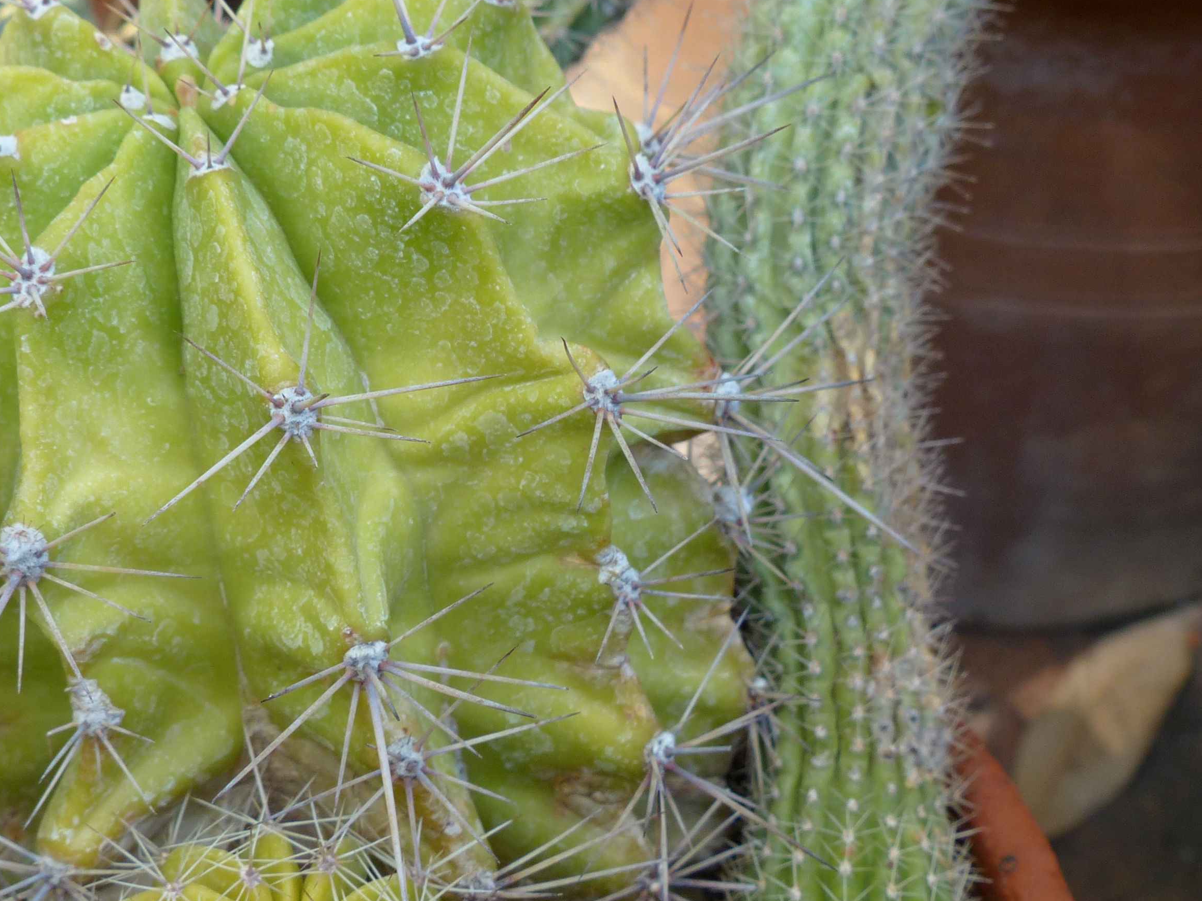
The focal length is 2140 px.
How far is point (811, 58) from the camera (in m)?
0.275
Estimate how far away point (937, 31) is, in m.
0.277
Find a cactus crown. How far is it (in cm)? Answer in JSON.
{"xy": [273, 421], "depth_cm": 21.8}
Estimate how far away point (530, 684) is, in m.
0.232
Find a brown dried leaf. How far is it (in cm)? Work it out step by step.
Location: (1099, 717)
Endpoints: (1031, 811), (1194, 605)
Span in pixels = √((1194 - 1031)² + (811 - 605)²) = 263 px
Physical span ≈ 4.9 cm
Depth = focal length · physical span / span in pixels = 2140 · 4.9 / 263 = 39.9 cm
